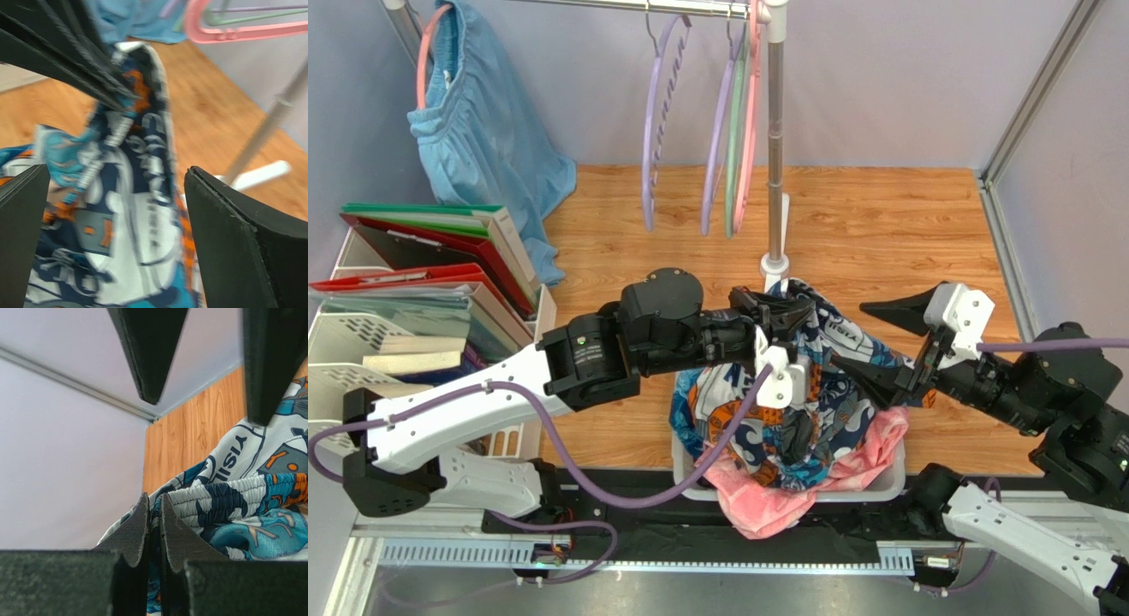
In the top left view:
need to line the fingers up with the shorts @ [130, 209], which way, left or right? The side of the gripper that the shorts @ [130, 209] is on is the right.
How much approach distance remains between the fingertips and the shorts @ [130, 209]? In the pointing direction, the distance still to close between the jaws and the shorts @ [130, 209] is 13 mm.
